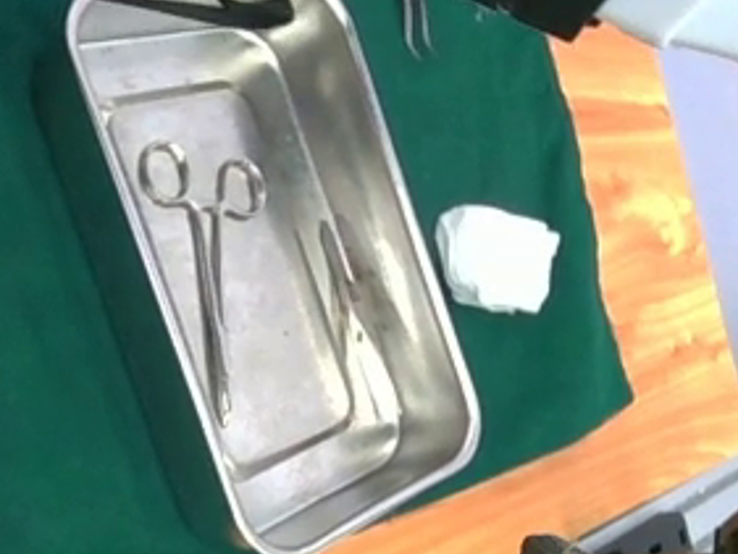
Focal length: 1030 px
[request] For this photo, is the spot at (671, 103) or the spot at (64, 515) closer to the camera?
[A] the spot at (671, 103) [B] the spot at (64, 515)
[reply] B
[request] Identify whichever of the spot at (305, 492) and the spot at (17, 203) lies farther from the camera.
[A] the spot at (305, 492) [B] the spot at (17, 203)
[reply] A
[request] Tell me the distance from the viewpoint to the spot at (72, 347).
[A] 11 cm [B] 39 cm [C] 6 cm [D] 21 cm
[reply] B
[request] Which of the spot at (295, 439) and the spot at (523, 421) is the camera farther from?
[A] the spot at (523, 421) [B] the spot at (295, 439)
[reply] A
[request] What's the straight distance from the spot at (305, 492) over to the spot at (17, 203)?
[A] 10 cm [B] 18 cm
[reply] B
[request] What's the 3D distance the spot at (671, 103) to the spot at (64, 515)?
[A] 64 cm [B] 183 cm [C] 91 cm [D] 129 cm
[reply] A
